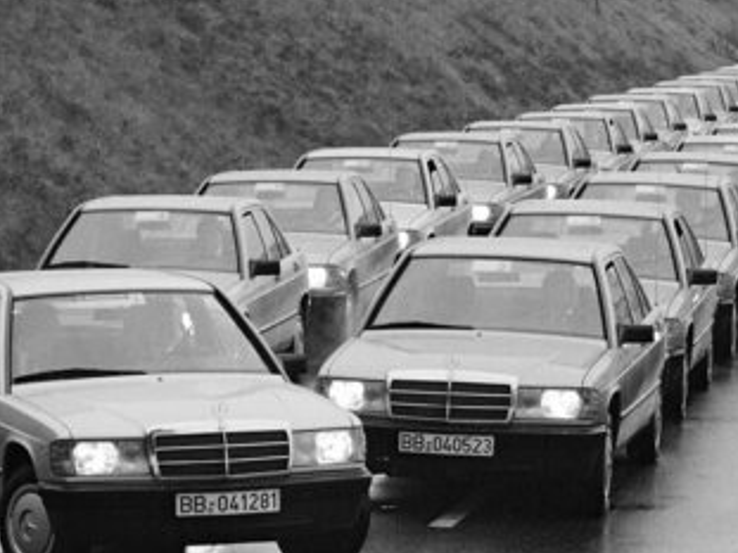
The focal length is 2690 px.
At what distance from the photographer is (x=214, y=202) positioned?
19236 millimetres

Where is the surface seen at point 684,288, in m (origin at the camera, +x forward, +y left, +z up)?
(18.69, -2.20, -0.08)

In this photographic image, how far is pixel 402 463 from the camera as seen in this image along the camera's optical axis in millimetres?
13967

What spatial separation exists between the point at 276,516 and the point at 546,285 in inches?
161

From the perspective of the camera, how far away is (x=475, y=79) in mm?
54939

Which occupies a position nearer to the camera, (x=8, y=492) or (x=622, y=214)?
(x=8, y=492)

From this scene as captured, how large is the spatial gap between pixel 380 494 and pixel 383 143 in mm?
29836

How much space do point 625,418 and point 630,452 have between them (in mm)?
1498

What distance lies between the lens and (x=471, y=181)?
28500mm

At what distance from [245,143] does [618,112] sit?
562 centimetres

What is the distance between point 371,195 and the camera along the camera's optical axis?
23.0 metres

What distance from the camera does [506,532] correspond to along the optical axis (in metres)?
13.8

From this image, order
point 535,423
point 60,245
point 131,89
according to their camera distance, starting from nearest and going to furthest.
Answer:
point 535,423 → point 60,245 → point 131,89

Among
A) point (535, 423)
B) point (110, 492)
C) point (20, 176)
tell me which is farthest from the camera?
point (20, 176)

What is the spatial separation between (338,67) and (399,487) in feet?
107

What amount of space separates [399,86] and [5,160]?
18.9 m

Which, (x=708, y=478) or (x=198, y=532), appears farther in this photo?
(x=708, y=478)

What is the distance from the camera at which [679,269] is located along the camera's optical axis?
61.9 feet

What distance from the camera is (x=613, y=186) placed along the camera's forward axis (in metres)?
22.6

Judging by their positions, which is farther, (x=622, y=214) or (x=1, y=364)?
(x=622, y=214)

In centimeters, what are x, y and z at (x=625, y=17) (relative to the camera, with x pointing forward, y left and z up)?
(7756, -741, 749)

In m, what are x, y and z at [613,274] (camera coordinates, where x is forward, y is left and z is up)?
(15.90, -1.45, 0.01)

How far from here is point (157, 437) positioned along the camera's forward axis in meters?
11.7
